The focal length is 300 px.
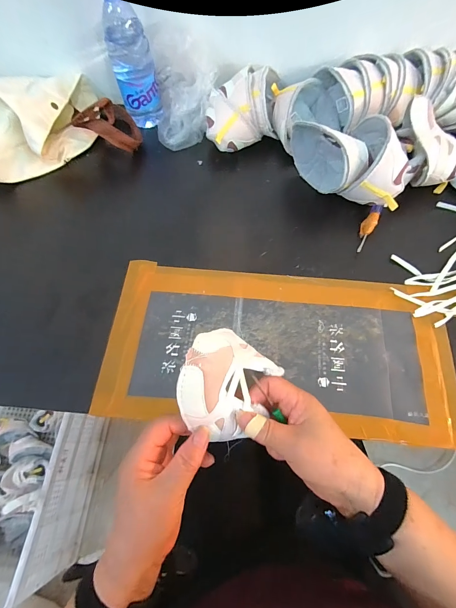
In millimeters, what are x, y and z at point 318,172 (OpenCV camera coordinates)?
(152, -220, 499)

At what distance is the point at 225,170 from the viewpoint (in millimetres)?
557

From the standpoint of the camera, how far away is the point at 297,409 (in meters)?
0.278

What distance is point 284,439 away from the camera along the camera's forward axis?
259 millimetres

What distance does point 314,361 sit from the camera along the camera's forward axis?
369mm

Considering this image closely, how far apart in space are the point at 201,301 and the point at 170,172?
288 mm

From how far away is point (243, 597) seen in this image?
0.257 metres

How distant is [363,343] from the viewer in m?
0.372

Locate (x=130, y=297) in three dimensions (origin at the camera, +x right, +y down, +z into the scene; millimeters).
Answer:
(-138, -9, 423)

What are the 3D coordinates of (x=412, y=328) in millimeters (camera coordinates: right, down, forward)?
(241, 32, 382)

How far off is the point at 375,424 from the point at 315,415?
0.118 m

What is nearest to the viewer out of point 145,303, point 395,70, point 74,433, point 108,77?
point 145,303

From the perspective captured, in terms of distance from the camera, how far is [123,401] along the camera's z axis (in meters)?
0.364

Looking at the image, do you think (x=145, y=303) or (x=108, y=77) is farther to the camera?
(x=108, y=77)

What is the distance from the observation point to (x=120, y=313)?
41.4cm

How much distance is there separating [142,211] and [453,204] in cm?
51.7

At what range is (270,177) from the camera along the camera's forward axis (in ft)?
1.812

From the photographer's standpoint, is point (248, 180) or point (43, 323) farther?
point (248, 180)

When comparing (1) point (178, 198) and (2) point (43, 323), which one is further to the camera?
(1) point (178, 198)

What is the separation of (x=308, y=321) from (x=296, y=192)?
0.276 meters

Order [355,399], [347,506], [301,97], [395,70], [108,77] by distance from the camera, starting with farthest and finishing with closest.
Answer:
[108,77], [301,97], [395,70], [355,399], [347,506]

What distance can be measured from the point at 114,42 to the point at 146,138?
0.453 ft

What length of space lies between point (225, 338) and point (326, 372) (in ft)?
0.464
